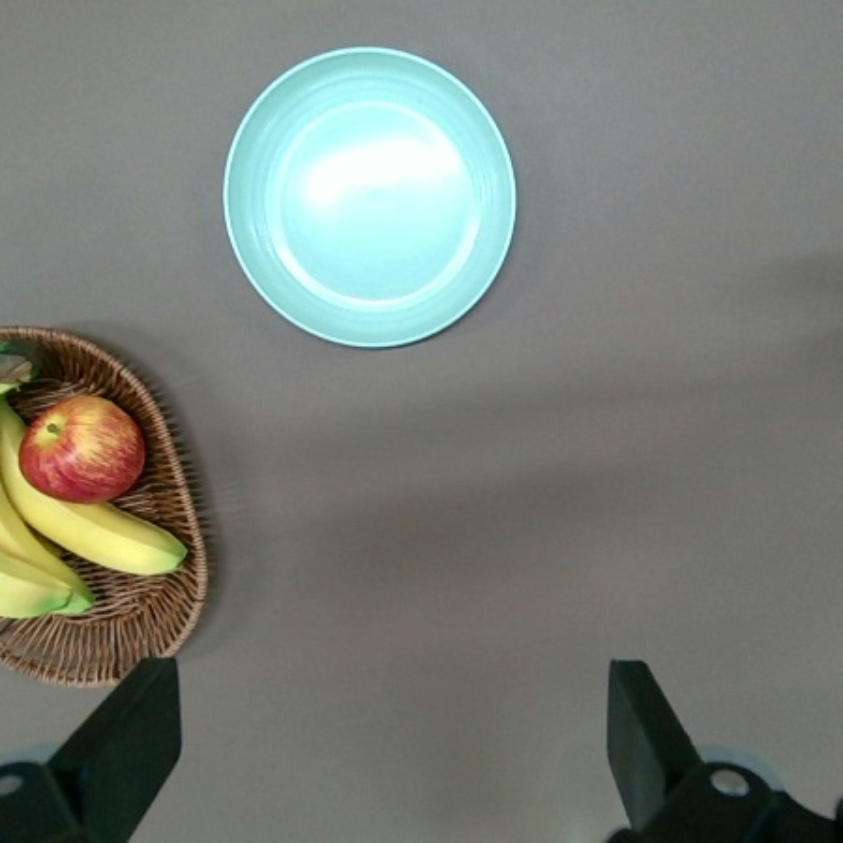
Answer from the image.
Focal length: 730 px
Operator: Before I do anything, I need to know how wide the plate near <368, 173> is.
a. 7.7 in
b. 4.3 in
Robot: a
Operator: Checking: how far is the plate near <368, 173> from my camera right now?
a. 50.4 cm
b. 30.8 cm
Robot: a
